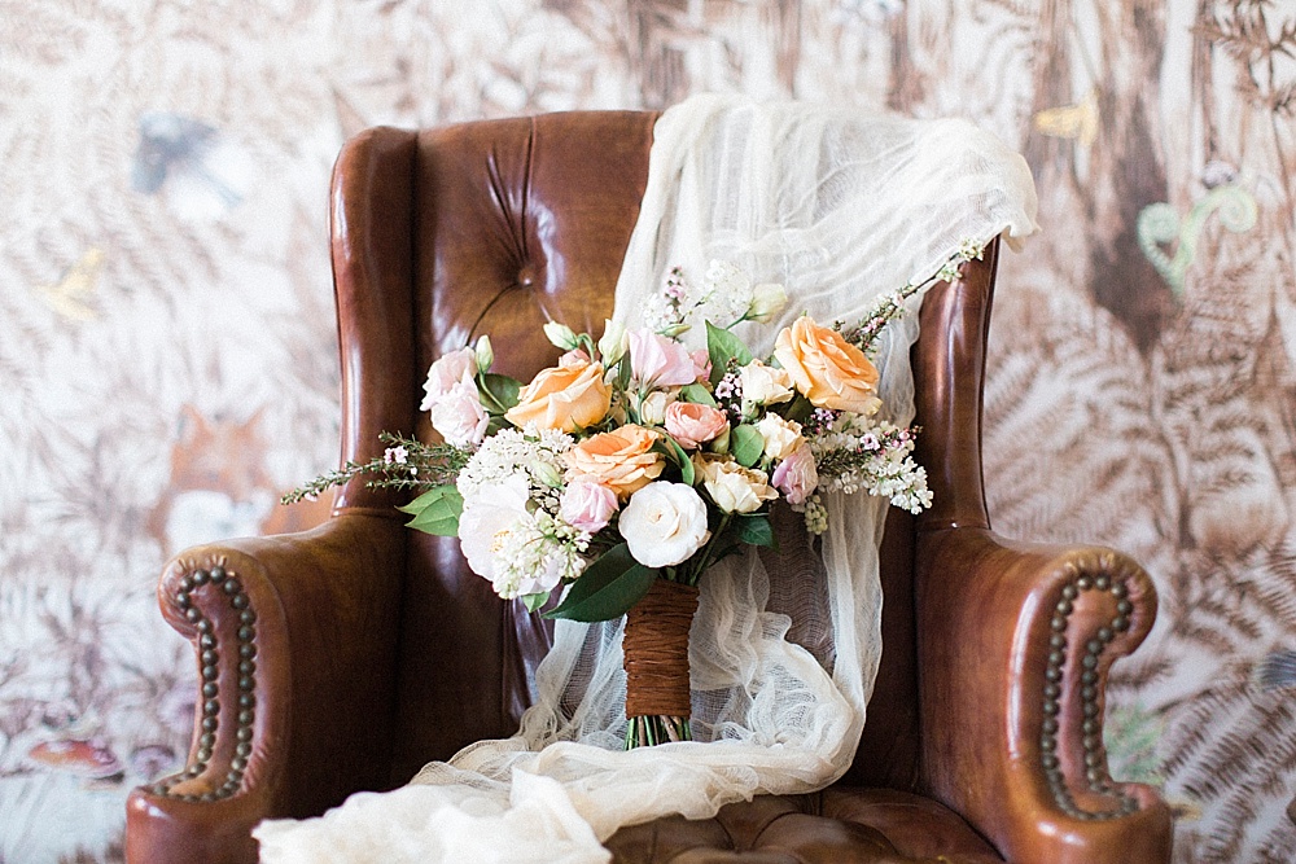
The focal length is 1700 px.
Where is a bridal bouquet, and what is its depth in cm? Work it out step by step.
Location: (648, 463)
Endpoints: (285, 499), (959, 261)
Span in the image = sqrt((959 - 285)^2 + (499 - 261)^2) = 715 px
Real span: about 48.6 cm
Distance from the camera = focal length * real span / span in the image = 1700 * 48.6 / 715 = 115.6 cm
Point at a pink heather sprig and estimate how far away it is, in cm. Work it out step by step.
Location: (901, 298)
Endpoints: (846, 341), (983, 246)
Span in the image = sqrt((983 - 846)^2 + (341 - 246)^2) = 167 px
Real span: about 12.2 cm
Distance from the camera = focal length * real span / span in the image = 1700 * 12.2 / 167 = 124.2 cm
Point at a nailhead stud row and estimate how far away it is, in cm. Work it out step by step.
Location: (1086, 698)
Endpoints: (1078, 818), (1086, 577)
Span in the image = sqrt((1086 - 1078)^2 + (818 - 577)^2) = 241 px
Real span: about 15.0 cm
Distance from the camera = focal length * real span / span in the image = 1700 * 15.0 / 241 = 105.8 cm
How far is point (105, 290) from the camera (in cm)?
157.3
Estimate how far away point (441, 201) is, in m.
1.424
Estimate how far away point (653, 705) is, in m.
1.182
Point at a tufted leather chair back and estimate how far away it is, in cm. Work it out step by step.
Location: (519, 277)
Endpoints: (337, 174), (918, 713)
Span in the image = sqrt((918 - 337)^2 + (713 - 174)^2) = 793 px
Real span: about 64.4 cm
Distance from the camera = focal length * real span / span in the image = 1700 * 64.4 / 793 = 138.1 cm
